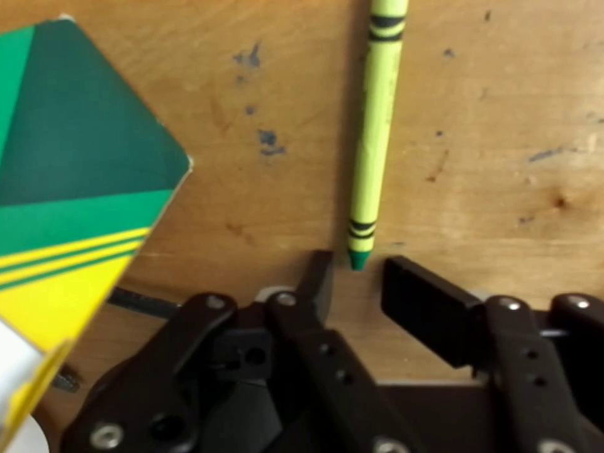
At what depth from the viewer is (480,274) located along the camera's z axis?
164mm

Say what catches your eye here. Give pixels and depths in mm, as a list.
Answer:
- desk [503, 145]: 139 mm

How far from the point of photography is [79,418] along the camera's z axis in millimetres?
80

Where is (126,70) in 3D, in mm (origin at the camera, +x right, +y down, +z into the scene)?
(-53, -47, 136)

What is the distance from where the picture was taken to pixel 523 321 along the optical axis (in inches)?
4.51

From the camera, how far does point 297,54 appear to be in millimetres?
130

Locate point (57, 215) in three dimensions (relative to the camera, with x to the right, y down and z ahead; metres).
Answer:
(-0.049, -0.002, 0.090)

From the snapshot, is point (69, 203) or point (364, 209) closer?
point (69, 203)

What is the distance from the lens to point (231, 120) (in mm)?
142

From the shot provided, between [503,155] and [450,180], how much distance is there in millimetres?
16

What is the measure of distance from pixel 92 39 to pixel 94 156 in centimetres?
4.6

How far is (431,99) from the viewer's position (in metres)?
0.134

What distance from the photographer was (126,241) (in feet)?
0.344

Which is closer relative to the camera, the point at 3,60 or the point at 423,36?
the point at 3,60

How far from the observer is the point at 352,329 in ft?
0.342

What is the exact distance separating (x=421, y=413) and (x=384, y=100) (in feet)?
0.267

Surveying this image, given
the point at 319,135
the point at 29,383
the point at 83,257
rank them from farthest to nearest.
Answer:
the point at 319,135 → the point at 83,257 → the point at 29,383

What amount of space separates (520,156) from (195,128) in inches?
3.88
